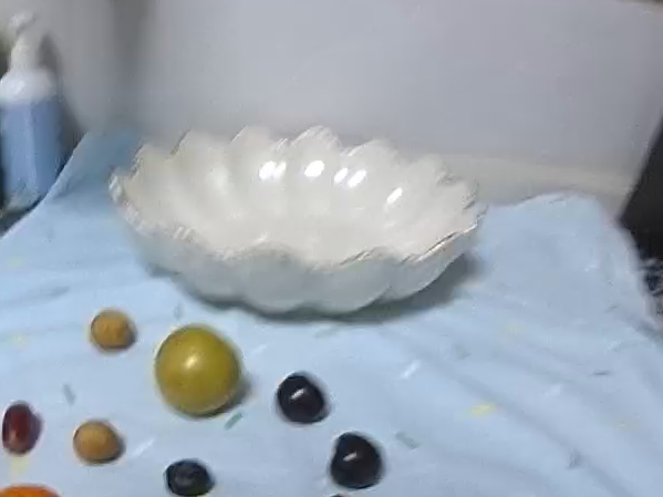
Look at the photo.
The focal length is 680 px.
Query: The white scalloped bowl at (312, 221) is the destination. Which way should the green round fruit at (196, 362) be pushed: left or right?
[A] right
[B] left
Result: [A]
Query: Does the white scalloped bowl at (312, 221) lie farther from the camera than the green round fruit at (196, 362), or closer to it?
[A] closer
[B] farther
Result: [B]
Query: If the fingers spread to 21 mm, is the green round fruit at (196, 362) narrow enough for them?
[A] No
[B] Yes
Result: [A]
